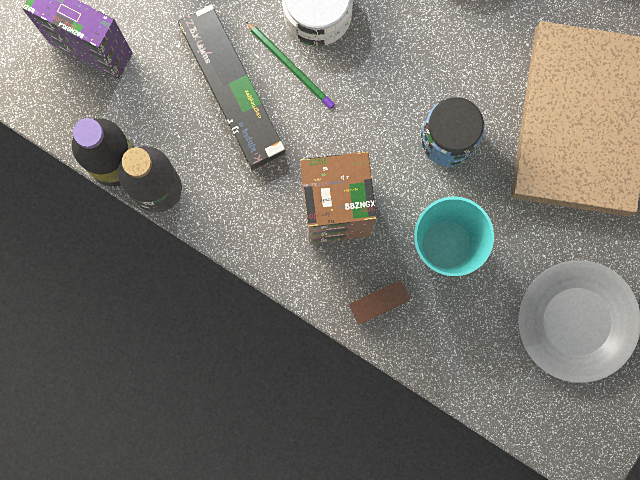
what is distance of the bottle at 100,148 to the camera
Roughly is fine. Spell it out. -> One hundred seventy-nine centimetres
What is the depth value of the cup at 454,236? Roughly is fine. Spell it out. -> One hundred ninety-eight centimetres
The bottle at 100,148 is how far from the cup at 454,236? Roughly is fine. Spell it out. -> Forty-five centimetres
